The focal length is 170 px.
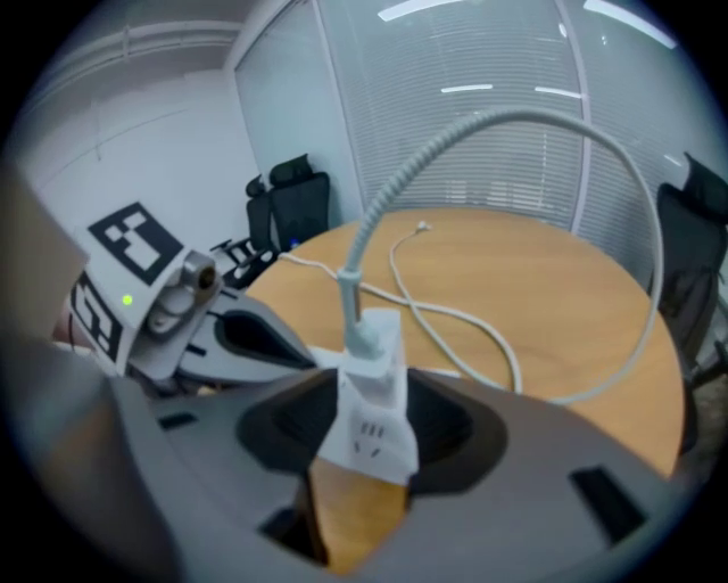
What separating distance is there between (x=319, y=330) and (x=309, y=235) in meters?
1.006

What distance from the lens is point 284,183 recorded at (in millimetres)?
1009

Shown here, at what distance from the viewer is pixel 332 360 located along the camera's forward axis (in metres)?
0.160

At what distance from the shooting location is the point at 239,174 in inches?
48.26

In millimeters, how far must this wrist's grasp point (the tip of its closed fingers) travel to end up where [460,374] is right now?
109

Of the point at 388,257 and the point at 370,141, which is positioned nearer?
the point at 388,257

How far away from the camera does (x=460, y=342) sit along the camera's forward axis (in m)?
0.175

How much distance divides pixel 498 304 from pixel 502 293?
3.0cm

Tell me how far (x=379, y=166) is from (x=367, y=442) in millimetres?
993

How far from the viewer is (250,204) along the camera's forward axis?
131.5 cm

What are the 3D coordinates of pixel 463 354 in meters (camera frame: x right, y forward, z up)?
(0.101, 0.162, -0.072)

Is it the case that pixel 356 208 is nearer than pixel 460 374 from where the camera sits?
No

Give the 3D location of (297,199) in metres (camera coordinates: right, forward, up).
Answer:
(-0.472, 1.020, 0.582)

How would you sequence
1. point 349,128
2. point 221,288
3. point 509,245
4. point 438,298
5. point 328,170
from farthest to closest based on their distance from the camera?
1. point 328,170
2. point 349,128
3. point 509,245
4. point 438,298
5. point 221,288

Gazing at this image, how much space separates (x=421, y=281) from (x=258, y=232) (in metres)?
1.596

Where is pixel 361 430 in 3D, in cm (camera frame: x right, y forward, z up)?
(-0.5, 10.6, -10.8)

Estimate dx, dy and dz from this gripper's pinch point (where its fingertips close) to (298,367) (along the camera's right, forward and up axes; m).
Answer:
(-0.052, 0.024, -0.014)

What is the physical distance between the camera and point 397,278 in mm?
287

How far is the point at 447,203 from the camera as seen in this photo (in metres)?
0.708

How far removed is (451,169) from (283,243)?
1.146 meters

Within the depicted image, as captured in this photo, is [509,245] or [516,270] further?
[509,245]

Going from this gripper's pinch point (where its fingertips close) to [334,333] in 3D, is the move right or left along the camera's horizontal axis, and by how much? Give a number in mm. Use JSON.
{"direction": "left", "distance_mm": 37}

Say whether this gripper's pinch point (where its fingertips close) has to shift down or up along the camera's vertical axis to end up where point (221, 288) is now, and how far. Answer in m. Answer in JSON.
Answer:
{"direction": "up", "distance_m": 0.052}

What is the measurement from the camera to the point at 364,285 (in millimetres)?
281

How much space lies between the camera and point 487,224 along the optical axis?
18.22 inches

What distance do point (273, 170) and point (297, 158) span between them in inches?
8.00

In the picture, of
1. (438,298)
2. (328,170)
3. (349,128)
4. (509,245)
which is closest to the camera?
(438,298)
